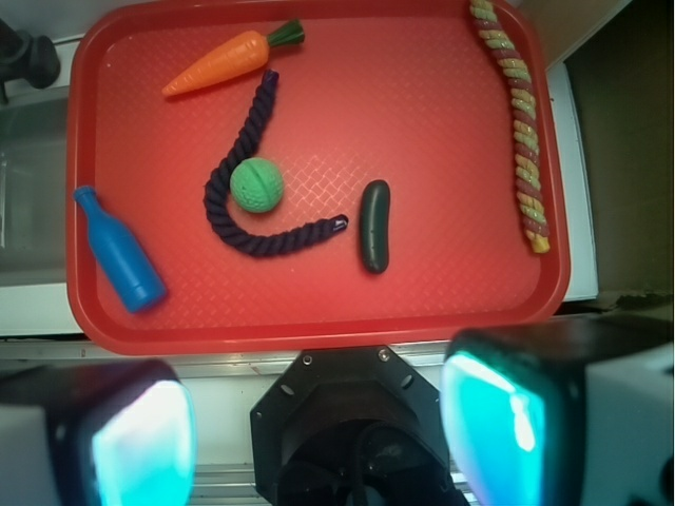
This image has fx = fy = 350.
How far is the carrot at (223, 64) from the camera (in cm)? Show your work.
Physical size ≈ 12.7 cm
Edges: (164, 94), (300, 26)
Size in pixels = √((300 - 164)² + (94 - 26)²) = 152 px
Distance = focal length · physical size / size in pixels = 350 · 12.7 / 152 = 29.2 cm
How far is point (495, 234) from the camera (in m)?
0.29
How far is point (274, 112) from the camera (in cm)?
29.4
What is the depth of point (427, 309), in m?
0.29
